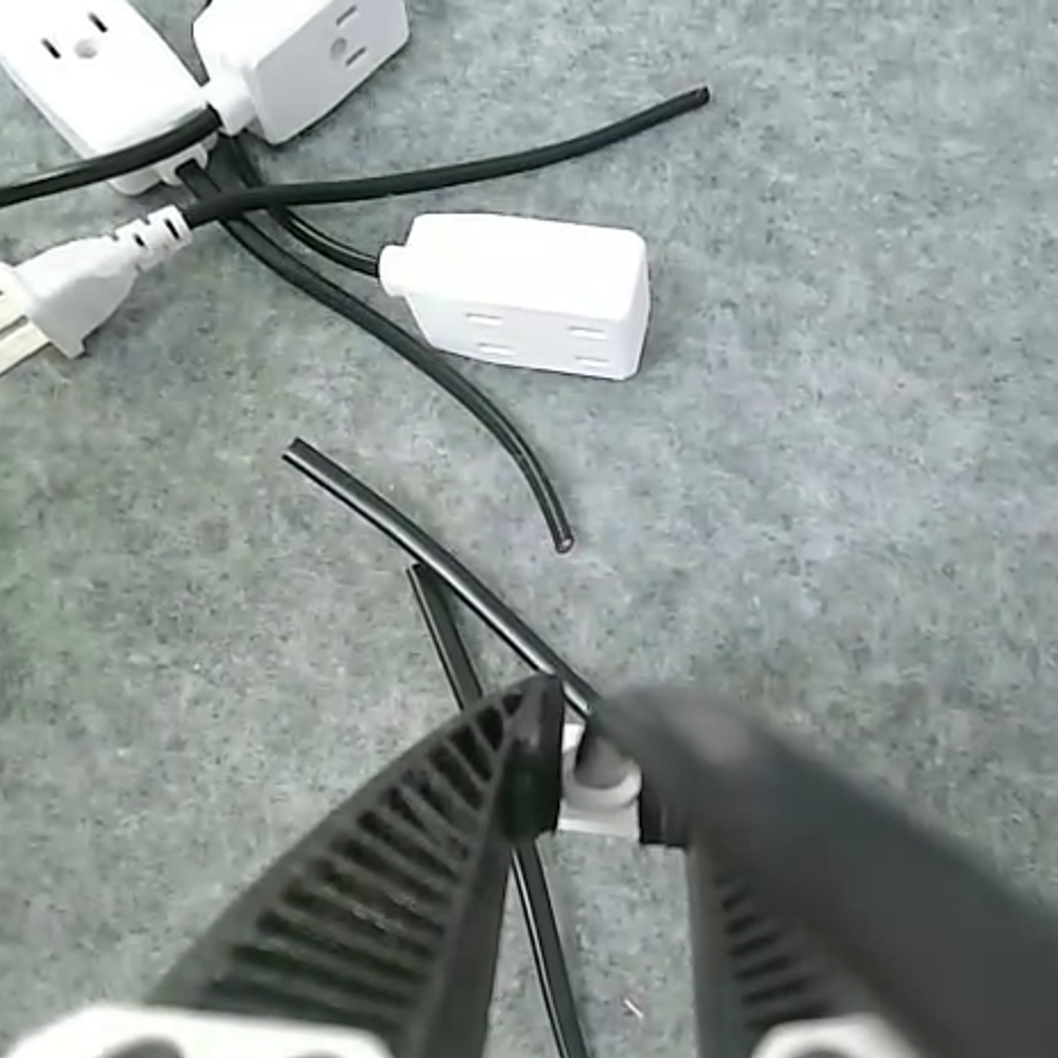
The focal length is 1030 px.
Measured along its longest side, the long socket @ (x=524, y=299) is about 5.8 centimeters.
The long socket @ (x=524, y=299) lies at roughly 21.3 centimeters from the camera.
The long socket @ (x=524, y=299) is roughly 3.3 centimeters across.
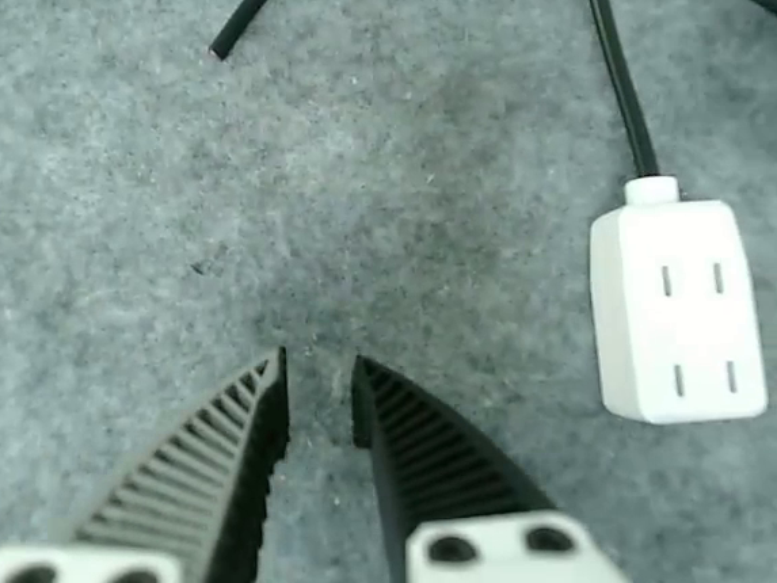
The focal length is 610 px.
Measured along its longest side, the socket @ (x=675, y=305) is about 5.1 centimeters.
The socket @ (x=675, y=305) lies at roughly 12.4 centimeters from the camera.
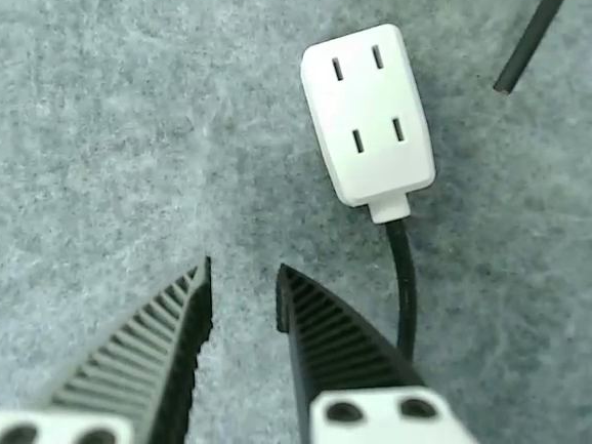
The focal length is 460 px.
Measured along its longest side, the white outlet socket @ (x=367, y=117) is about 4.4 centimeters.
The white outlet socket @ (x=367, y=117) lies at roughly 12.3 centimeters from the camera.
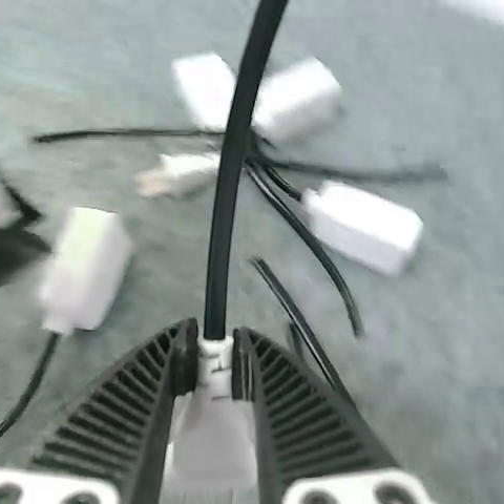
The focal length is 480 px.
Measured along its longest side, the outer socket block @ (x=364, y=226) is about 6.3 centimeters.
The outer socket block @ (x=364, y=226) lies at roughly 24.0 centimeters from the camera.
